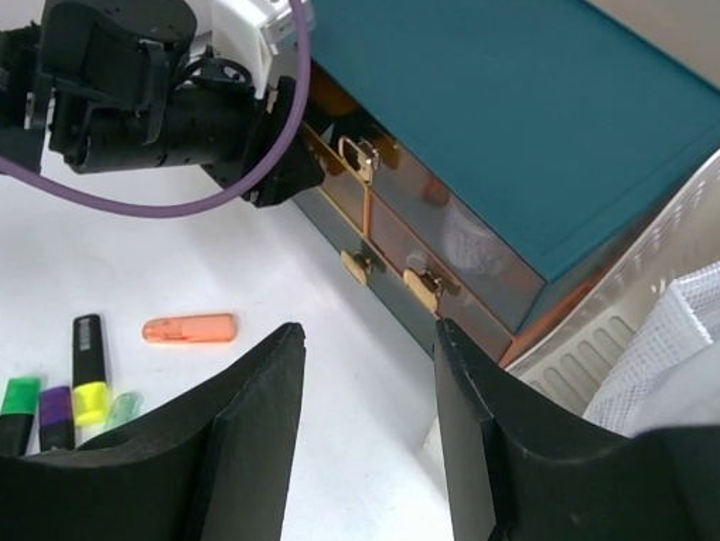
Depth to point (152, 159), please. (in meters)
Around 0.366 meters.
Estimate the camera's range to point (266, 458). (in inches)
Estimated at 4.0 inches.
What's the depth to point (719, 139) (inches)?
Roughly 14.4 inches.
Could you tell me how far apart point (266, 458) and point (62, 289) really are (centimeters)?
The distance is about 53.9 centimeters.
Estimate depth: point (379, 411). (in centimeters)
I'd estimate 50.6 centimeters.
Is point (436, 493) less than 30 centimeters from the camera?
No
